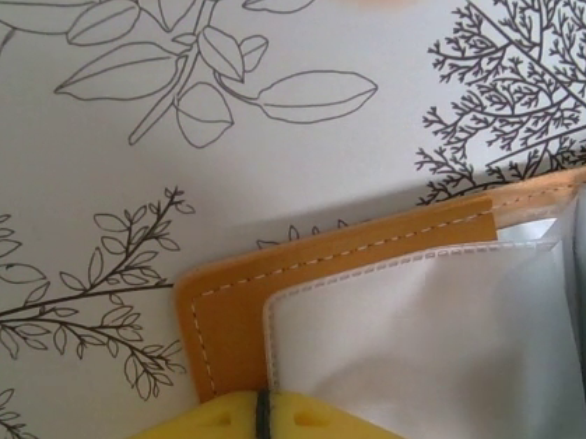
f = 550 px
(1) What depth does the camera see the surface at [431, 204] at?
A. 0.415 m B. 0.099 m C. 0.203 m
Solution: B
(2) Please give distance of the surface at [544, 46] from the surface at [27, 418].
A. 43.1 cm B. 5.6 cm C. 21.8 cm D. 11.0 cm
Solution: D
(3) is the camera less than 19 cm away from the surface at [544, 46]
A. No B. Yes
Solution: B
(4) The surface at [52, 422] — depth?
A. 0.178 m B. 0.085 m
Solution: B
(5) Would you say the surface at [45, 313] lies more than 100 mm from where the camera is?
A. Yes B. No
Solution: B
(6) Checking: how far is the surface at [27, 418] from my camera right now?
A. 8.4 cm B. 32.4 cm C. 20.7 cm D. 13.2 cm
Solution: A
